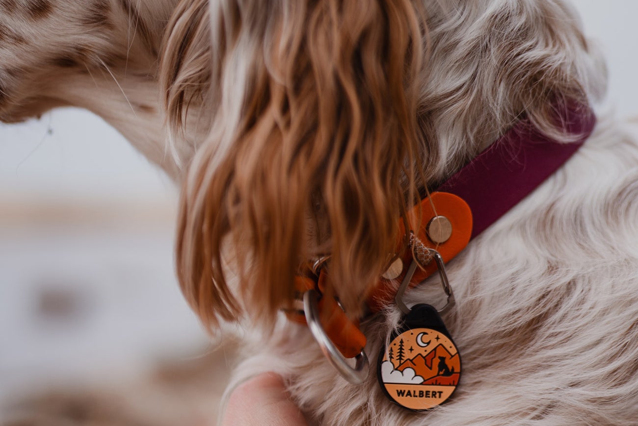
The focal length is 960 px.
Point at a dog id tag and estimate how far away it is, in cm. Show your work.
Position in the image: (420, 362)
Edges: (415, 409), (425, 304)
Size in pixels = √((425 − 415)² + (409 − 304)²) = 105 px
Actual size ≈ 4.1 cm
Distance = focal length × actual size ÷ size in pixels = 960 × 4.1 ÷ 105 = 37.5 cm
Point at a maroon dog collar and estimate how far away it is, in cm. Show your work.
Position in the image: (438, 248)
Edges: (342, 374), (568, 101)
Size in pixels = √((568 − 342)² + (374 − 101)²) = 354 px
Actual size ≈ 13.9 cm
Distance = focal length × actual size ÷ size in pixels = 960 × 13.9 ÷ 354 = 37.7 cm
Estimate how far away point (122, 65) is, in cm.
42.8
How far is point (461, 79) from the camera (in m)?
0.38
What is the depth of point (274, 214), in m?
0.35
